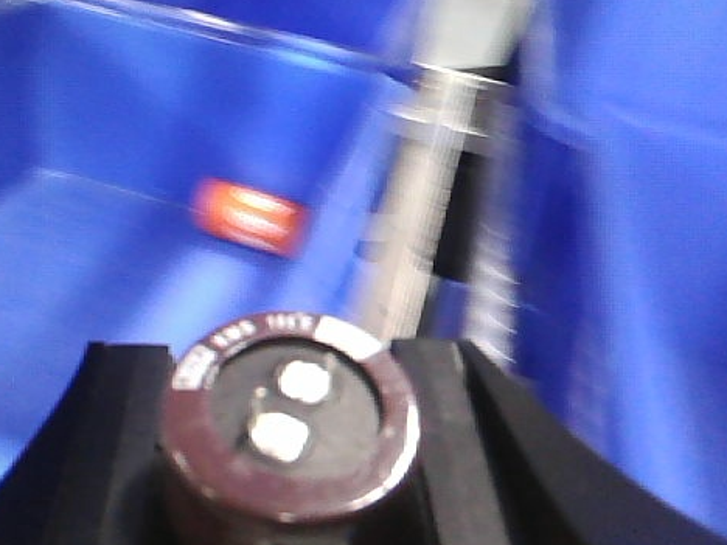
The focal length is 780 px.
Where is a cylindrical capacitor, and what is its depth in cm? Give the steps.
Position in the image: (289, 435)
Endpoints: (163, 449), (415, 449)
Size in pixels = 415 − 163 = 252 px
Actual size ≈ 2.6 cm
Depth = focal length × actual size / size in pixels = 780 × 2.6 / 252 = 8.0 cm
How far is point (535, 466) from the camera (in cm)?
7.8
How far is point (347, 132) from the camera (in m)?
0.598
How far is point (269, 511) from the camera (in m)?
0.073
